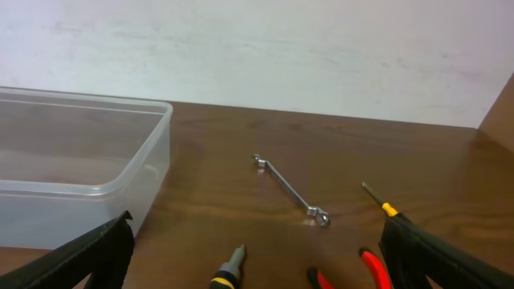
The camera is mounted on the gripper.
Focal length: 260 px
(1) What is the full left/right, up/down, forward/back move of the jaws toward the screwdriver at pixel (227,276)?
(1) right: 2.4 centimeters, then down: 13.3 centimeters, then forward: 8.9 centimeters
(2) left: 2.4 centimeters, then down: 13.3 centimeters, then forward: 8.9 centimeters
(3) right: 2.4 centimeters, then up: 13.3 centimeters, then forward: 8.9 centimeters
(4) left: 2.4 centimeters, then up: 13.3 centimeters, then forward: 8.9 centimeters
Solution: 2
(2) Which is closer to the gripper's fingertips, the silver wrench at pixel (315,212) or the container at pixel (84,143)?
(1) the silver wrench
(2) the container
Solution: 1
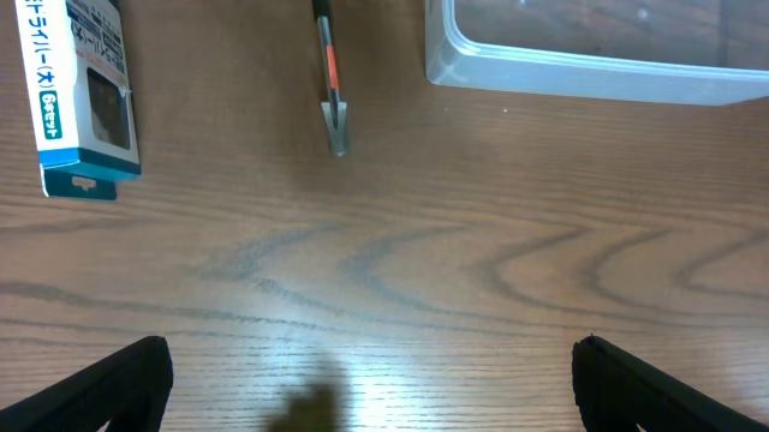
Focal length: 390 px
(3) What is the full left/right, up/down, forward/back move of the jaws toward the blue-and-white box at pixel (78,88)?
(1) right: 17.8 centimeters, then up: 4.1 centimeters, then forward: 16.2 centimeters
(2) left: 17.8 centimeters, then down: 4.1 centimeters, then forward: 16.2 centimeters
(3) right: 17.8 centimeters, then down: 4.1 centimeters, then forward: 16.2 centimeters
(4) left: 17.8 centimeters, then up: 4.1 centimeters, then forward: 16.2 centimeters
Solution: 4
